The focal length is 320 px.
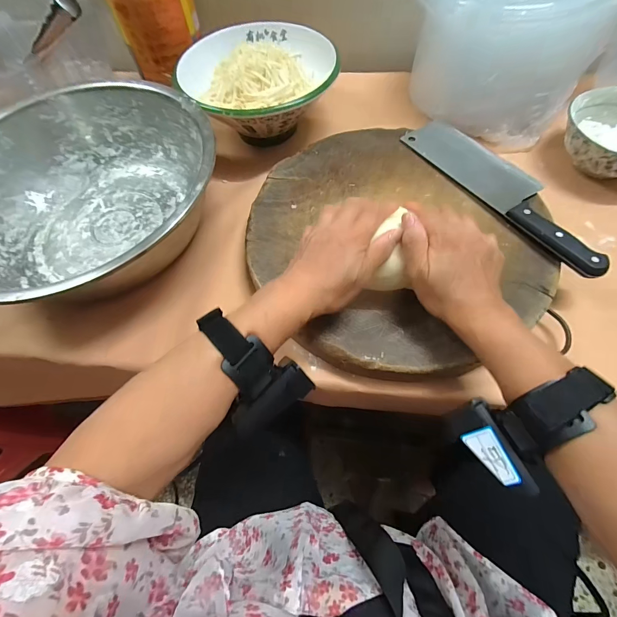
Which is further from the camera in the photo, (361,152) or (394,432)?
(394,432)

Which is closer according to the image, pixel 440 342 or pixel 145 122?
pixel 440 342

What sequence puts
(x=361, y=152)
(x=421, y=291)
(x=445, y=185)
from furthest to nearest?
1. (x=361, y=152)
2. (x=445, y=185)
3. (x=421, y=291)

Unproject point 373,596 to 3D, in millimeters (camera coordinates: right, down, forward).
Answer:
(53, 232, 260)

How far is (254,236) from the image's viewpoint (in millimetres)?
393

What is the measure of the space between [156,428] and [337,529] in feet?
0.857

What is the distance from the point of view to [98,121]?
0.475 metres

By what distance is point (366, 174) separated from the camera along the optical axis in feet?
1.438

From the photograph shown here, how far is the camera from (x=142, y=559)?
0.188 m

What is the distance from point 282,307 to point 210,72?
44.0 centimetres

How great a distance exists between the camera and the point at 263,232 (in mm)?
394

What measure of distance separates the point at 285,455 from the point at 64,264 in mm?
404

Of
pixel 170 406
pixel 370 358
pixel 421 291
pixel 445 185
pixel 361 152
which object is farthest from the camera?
pixel 361 152

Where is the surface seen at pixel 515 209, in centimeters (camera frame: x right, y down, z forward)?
(23.7, -11.3, 37.0)

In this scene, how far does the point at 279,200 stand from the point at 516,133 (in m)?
0.374

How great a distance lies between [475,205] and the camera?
15.56 inches

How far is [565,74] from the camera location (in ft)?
1.467

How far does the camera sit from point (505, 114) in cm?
47.4

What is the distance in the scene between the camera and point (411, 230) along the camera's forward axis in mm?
283

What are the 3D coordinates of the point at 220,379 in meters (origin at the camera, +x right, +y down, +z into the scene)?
(-0.064, 0.052, 0.236)

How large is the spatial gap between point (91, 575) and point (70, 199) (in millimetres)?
523

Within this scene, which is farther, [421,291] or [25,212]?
[25,212]

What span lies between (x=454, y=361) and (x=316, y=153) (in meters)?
0.333
